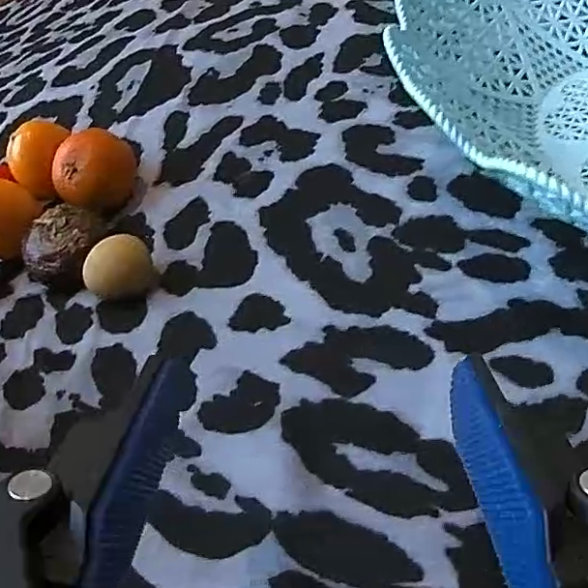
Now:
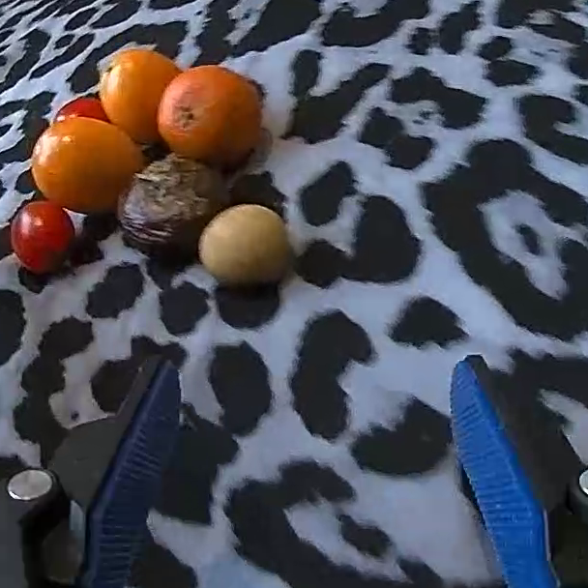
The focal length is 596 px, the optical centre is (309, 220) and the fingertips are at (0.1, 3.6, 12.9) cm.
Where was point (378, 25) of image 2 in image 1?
[236, 84]
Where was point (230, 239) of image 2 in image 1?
[101, 261]
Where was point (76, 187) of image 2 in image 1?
out of view
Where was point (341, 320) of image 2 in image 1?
[192, 318]
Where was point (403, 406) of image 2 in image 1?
[237, 378]
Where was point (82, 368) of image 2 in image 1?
out of view
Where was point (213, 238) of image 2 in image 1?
[89, 262]
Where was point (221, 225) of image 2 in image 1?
[96, 252]
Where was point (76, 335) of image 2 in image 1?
out of view
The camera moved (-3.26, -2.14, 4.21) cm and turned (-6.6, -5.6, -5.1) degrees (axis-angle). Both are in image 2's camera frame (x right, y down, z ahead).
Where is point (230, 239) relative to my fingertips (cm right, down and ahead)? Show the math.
Match in image 1: (101, 261)
Lens distortion: too large to triangulate
Depth ≈ 17.8 cm
Right of the camera = (x - centre x) × depth / focal length = (230 - 309) × 17.8 / 596 = -2.4 cm
Down from the camera = (y - centre y) × depth / focal length = (239 - 220) × 17.8 / 596 = 0.6 cm
Offset = (right, down, depth) - fingertips = (-2.4, 0.6, 17.8) - (0.1, 3.6, 12.9) = (-2.5, -3.0, 4.9) cm
Between the fingers? no
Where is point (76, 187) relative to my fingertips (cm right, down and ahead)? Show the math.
Match in image 1: out of view, so can't triangulate
Depth ≈ 20.8 cm
Right of the camera ≈ -8.6 cm
Down from the camera ≈ -1.2 cm
Offset = (right, down, depth) - fingertips = (-8.6, -1.2, 20.8) - (0.1, 3.6, 12.9) = (-8.7, -4.8, 7.9) cm
Between the fingers? no
